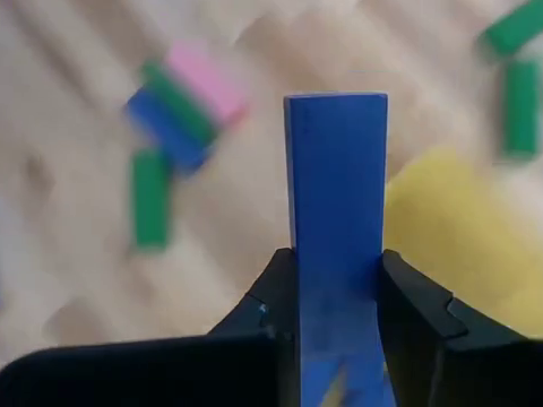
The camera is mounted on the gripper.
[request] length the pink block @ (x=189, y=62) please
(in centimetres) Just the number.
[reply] 7.5
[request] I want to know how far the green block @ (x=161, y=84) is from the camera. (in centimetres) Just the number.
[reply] 27.2
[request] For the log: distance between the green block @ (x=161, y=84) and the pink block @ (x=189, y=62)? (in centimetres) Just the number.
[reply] 3.0
